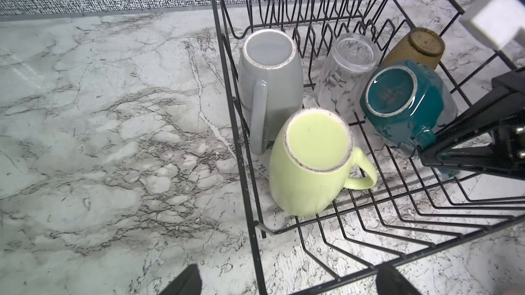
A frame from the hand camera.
Input: In standard image coordinates, where y grows downward, which of the pale yellow-green mug at (x=314, y=157) or the dark teal mug at (x=402, y=104) has the smaller y value?
Output: the dark teal mug
Input: Counting the pale yellow-green mug at (x=314, y=157) and the dark teal mug at (x=402, y=104), how many lie further left in the image than the dark teal mug at (x=402, y=104): one or none?
Output: one
Input: If you stood behind the camera looking the way it points, which hand would be on the side of the dark teal mug at (x=402, y=104): left or right?
Output: right
Input: If the robot turned its wrist camera as little as possible so that the rack at (x=419, y=215) ended up dead centre, would it turn left or right?
Output: right
Input: Which half of a non-mirrored copy of this photo contains the part of the rack at (x=419, y=215), right or left?
Output: right
